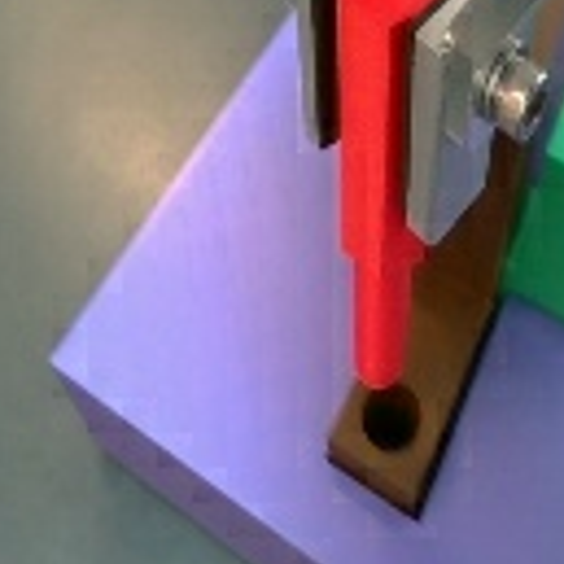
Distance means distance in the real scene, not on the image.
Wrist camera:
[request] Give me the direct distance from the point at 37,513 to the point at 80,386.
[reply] 2.5 in
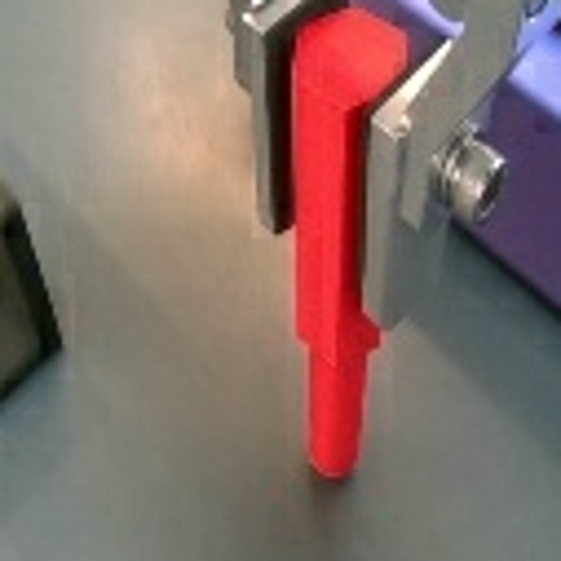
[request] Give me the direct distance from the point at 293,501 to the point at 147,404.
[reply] 2.0 in
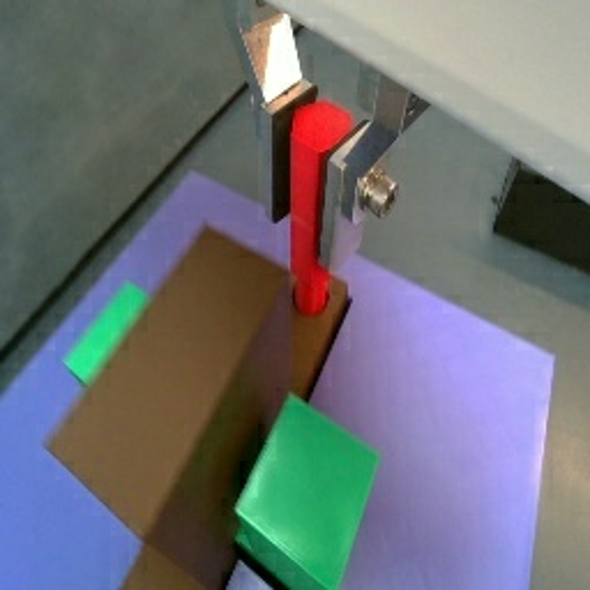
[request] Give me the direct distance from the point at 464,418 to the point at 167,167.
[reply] 11.5 in
